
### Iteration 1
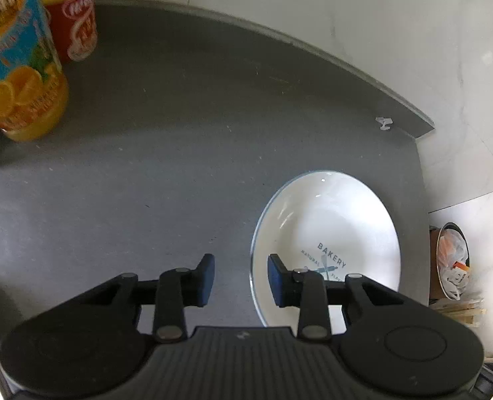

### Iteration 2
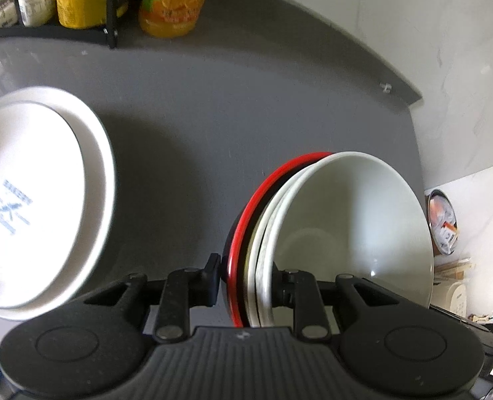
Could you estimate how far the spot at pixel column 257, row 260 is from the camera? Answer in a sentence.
The spot at pixel column 257, row 260 appears at a camera distance of 11.1 centimeters.
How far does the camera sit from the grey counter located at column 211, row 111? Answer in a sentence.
From the lens, the grey counter located at column 211, row 111 is about 26.8 centimeters away.
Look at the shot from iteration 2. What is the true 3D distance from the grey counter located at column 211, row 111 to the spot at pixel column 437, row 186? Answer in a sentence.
The grey counter located at column 211, row 111 and the spot at pixel column 437, row 186 sit about 105.5 centimeters from each other.
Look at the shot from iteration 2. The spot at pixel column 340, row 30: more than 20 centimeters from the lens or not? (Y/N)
Y
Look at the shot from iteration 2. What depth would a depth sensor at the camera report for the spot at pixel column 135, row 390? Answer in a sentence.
From the look of it, the spot at pixel column 135, row 390 is 3.6 centimeters from the camera.
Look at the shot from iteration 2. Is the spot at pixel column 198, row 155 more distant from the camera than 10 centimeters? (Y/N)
Y
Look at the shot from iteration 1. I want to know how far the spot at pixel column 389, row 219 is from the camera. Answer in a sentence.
From the lens, the spot at pixel column 389, row 219 is about 23.8 centimeters away.
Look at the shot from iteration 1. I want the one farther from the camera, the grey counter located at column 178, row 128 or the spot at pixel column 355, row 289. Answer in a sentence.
Between the grey counter located at column 178, row 128 and the spot at pixel column 355, row 289, the one lying at greater depth is the grey counter located at column 178, row 128.
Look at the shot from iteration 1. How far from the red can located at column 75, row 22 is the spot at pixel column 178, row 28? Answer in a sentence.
The straight-line distance between the spot at pixel column 178, row 28 and the red can located at column 75, row 22 is 11.9 centimeters.
